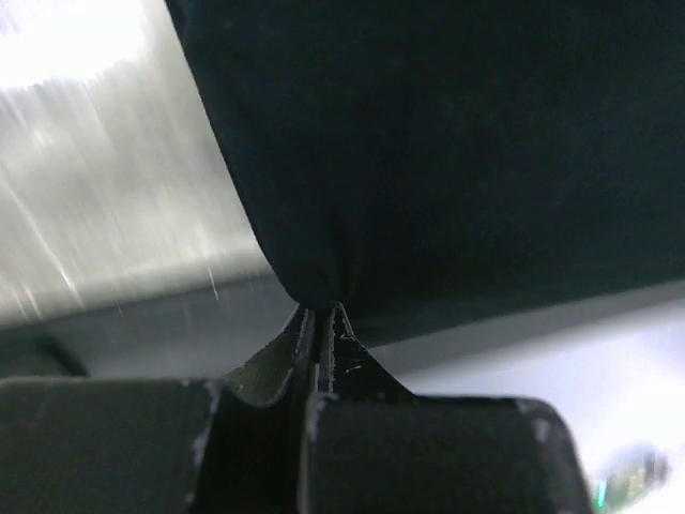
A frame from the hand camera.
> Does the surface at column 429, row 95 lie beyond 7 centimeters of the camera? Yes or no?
Yes
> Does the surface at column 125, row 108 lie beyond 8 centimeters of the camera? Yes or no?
Yes
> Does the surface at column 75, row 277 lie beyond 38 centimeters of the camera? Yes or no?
No
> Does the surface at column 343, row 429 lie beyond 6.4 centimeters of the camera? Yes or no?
No
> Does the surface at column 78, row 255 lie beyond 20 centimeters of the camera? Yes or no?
No
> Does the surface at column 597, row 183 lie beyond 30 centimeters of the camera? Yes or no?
No
